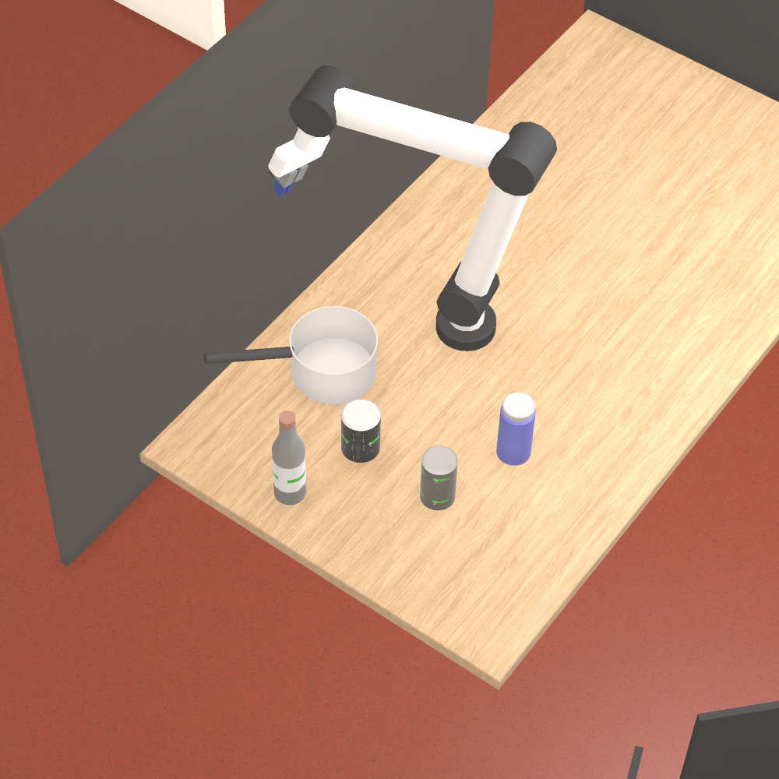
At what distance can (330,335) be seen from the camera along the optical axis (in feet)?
13.184

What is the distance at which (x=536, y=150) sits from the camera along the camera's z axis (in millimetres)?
3578

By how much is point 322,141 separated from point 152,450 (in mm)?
670

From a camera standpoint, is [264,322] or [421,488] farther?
[264,322]

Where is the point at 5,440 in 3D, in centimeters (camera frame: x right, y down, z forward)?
(-87.5, 11.6, 463.7)

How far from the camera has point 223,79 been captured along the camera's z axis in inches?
155.97

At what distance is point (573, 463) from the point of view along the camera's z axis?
3851 mm

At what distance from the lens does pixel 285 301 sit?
4.690 m

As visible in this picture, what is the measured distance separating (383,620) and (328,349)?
683 millimetres

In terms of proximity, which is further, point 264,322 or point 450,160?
point 264,322

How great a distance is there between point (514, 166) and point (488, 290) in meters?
0.423

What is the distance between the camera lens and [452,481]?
3.720m

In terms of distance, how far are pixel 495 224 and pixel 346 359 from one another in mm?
455

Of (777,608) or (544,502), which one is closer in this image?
(544,502)

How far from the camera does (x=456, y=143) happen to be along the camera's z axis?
11.883 ft

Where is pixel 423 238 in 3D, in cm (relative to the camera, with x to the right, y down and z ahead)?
(7.0, -31.1, 419.6)

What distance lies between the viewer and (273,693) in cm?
424.8

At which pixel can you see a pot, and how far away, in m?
(323,354), 3.998 m
